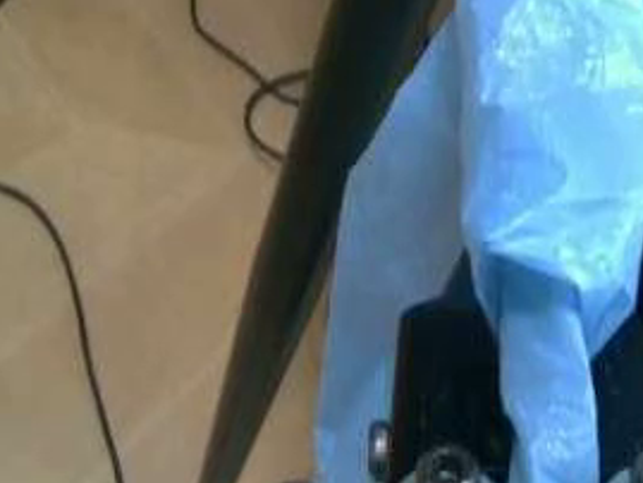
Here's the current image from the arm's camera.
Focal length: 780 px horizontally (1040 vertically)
foreground pick, the surface at (32, 60) vs the surface at (118, 467): surface at (118, 467)
foreground pick, the surface at (139, 190) vs the surface at (225, 460): surface at (225, 460)
the surface at (182, 154) range from camera (cm): 100.7
